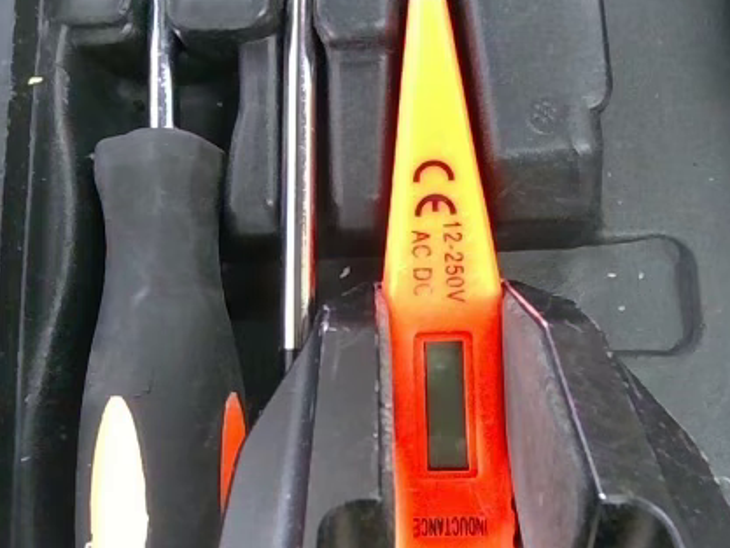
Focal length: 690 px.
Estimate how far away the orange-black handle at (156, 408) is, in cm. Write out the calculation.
Physical span ≈ 2.2 cm
Edge pixels: (83, 404), (242, 414)
Span in the image = √((242 - 83)² + (414 - 404)²) = 159 px
Distance from the camera = focal length × physical span / span in the image = 690 × 2.2 / 159 = 9.5 cm
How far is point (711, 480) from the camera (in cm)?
6.4
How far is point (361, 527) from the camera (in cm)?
6.1
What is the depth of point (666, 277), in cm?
11.4
